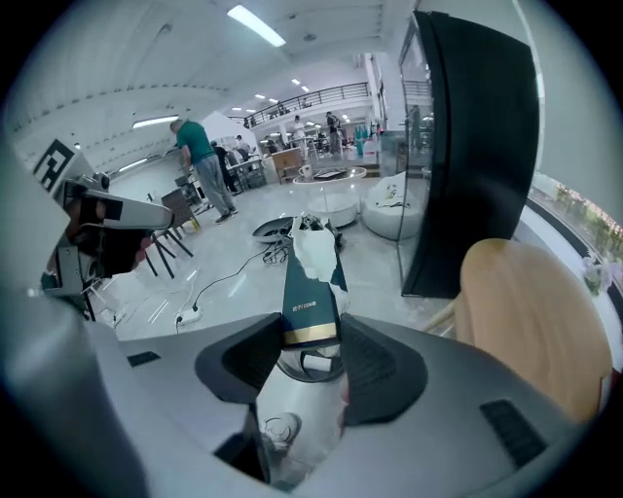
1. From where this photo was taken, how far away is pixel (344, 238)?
111.8 cm
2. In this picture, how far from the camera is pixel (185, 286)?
102.2 cm
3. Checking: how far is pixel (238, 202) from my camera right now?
291.0 cm
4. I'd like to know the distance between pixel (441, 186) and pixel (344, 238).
81.3 cm
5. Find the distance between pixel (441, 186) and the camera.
32.2 cm
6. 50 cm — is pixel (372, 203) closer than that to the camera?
no
